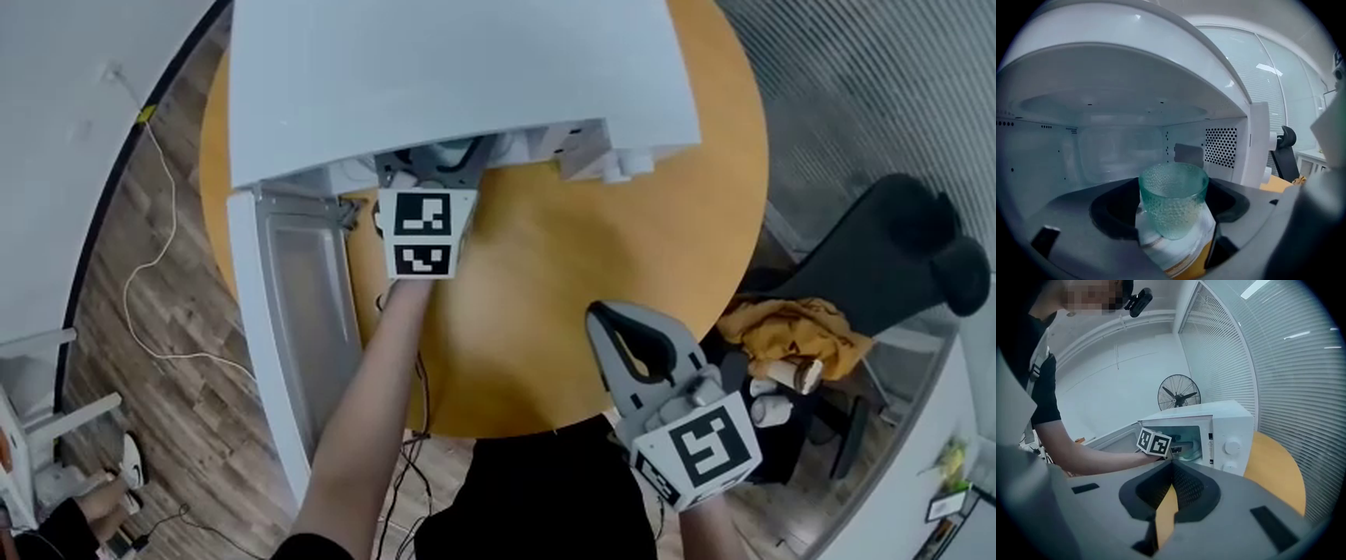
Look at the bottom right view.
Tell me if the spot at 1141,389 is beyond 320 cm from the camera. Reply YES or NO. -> NO
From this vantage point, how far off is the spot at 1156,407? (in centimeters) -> The depth is 160.0 cm.
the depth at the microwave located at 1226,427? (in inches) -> I'd estimate 6.7 in.
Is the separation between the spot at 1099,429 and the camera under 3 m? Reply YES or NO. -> YES
